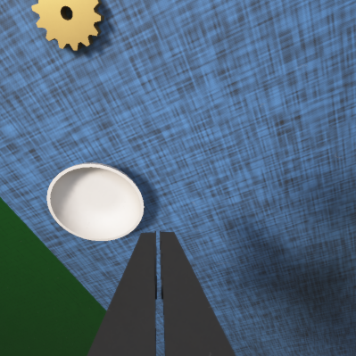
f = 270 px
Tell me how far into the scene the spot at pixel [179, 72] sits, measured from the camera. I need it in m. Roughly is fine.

Seen from the camera, the spot at pixel [179, 72] lies at a depth of 0.21 meters.

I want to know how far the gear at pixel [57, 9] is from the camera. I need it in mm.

The gear at pixel [57, 9] has a depth from the camera of 175 millimeters.

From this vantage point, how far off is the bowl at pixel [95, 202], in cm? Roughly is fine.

The estimated depth of the bowl at pixel [95, 202] from the camera is 27 centimeters.

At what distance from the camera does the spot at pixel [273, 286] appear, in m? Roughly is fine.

The spot at pixel [273, 286] appears at a camera distance of 0.36 meters.

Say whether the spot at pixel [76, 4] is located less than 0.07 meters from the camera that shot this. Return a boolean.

False

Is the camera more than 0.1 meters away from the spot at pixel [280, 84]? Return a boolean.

True

